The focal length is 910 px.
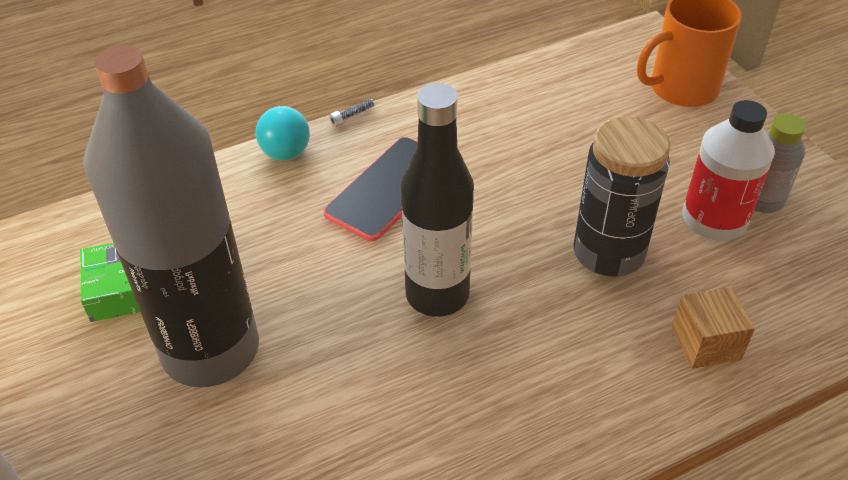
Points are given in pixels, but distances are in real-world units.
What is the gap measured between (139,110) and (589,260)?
0.438 m

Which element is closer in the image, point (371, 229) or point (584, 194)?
point (584, 194)

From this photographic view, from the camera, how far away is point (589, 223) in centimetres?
81.8

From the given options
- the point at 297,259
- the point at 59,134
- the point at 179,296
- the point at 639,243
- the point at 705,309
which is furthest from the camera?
the point at 59,134

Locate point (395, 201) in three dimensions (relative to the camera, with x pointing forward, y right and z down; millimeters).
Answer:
(916, -29, -39)

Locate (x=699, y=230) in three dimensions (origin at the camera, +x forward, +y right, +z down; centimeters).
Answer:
(88.8, 27.0, -0.9)

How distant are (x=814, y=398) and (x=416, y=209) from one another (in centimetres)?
37.7

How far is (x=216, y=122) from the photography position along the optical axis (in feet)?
7.668

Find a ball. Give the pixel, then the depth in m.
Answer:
(282, 133), 0.930 m

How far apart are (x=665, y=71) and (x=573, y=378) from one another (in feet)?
1.336

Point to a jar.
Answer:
(621, 195)

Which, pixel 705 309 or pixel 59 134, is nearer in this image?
pixel 705 309

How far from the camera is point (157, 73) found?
8.133ft

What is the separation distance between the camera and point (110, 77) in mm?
571

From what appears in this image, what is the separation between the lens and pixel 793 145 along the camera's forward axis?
33.68 inches

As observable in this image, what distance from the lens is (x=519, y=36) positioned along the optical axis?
257.5 centimetres

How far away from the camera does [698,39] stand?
0.958 meters

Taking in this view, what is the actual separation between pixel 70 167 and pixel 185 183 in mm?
1764

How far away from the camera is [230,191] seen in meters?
0.940
